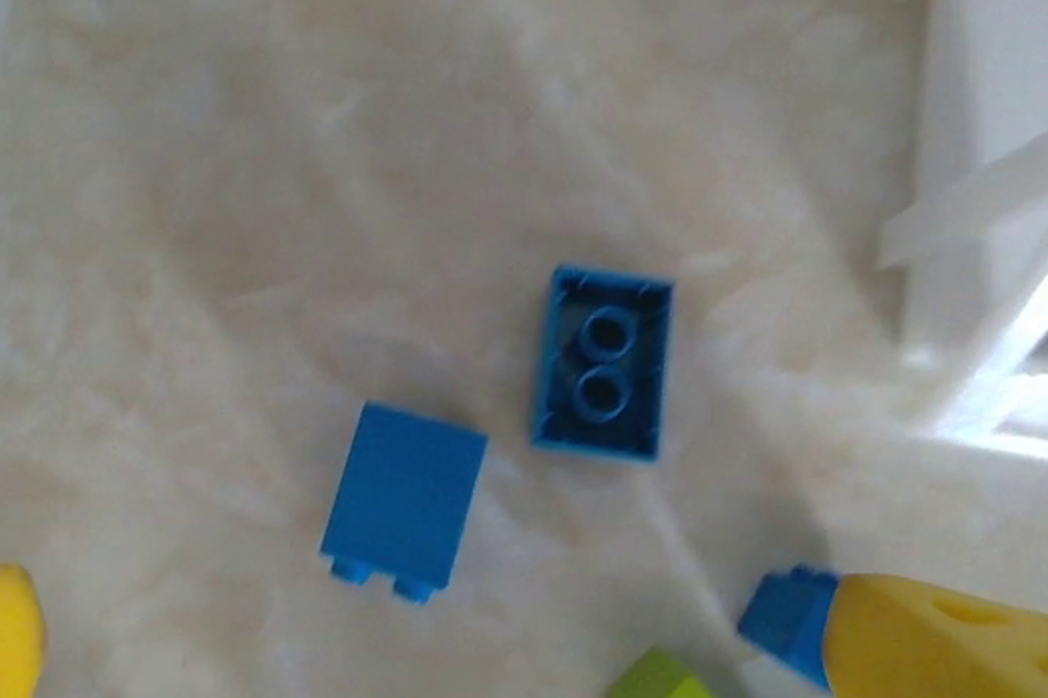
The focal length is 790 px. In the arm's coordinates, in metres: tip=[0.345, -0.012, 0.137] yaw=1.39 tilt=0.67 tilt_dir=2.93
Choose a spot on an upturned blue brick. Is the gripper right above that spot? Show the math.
Upturned blue brick: pixel (606, 361)
Spot straight below the gripper: (421, 554)
Offset right in the picture ≈ 0.049 m
Offset up in the picture ≈ 0.049 m
Picture right, in the arm's axes = (cos(yaw), sin(yaw)) = (cos(1.39), sin(1.39)) = (0.180, 0.984)
Picture up, in the arm's axes = (-sin(yaw), cos(yaw)) = (-0.984, 0.180)
Move = offset right * picture right + offset up * picture up = 0.049 * (0.180, 0.984) + 0.049 * (-0.984, 0.180) = (-0.039, 0.057) m
Goal = tip + move = (0.345, -0.012) + (-0.039, 0.057) = (0.306, 0.045) m
Distance to move = sqrt((-0.039)^2 + 0.057^2) = 0.069 m
Lined up (within 0.02 m)? 0.069 >= 0.02, so no
